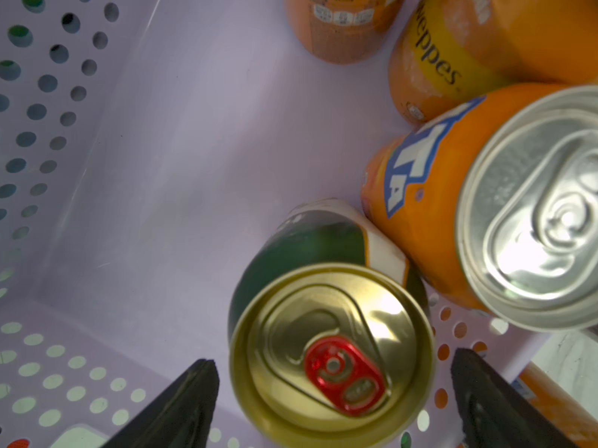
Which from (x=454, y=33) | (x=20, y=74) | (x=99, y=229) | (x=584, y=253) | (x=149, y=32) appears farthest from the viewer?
(x=99, y=229)

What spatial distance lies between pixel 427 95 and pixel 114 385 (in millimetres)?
250

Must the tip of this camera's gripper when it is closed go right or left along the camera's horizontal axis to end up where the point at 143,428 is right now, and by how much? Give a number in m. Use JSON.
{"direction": "left", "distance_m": 0.043}

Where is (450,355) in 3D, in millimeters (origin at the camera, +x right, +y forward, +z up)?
(85, 134, -69)

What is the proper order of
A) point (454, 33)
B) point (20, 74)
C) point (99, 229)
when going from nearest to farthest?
point (454, 33) < point (20, 74) < point (99, 229)

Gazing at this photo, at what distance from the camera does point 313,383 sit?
72mm

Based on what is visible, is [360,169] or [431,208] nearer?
[431,208]

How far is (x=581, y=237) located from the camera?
0.193 ft

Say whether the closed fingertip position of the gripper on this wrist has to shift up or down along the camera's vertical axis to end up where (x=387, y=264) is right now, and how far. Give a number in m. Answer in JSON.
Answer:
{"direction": "up", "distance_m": 0.040}

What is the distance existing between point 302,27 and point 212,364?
0.488ft

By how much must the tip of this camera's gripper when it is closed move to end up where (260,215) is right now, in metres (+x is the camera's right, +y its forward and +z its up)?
(-0.032, 0.074, 0.056)

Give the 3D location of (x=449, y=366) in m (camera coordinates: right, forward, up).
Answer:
(0.086, 0.138, -0.077)

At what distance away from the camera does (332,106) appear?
152 millimetres

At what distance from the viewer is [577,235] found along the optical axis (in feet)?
0.19

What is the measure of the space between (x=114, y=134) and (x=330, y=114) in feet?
0.43

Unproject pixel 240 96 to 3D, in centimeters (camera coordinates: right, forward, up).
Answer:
(-3.4, 15.4, 7.1)

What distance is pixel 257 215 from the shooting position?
0.555 ft

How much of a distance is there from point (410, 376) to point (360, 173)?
115 millimetres

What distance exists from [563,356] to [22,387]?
36.7 centimetres

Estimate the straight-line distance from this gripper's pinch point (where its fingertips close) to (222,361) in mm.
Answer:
127

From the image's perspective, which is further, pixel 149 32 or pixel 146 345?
pixel 146 345

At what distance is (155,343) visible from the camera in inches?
7.62

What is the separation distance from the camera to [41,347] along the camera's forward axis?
0.563ft

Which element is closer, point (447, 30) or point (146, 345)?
point (447, 30)

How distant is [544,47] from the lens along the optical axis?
64 mm

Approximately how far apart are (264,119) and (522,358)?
174 millimetres

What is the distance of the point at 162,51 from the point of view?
149 mm
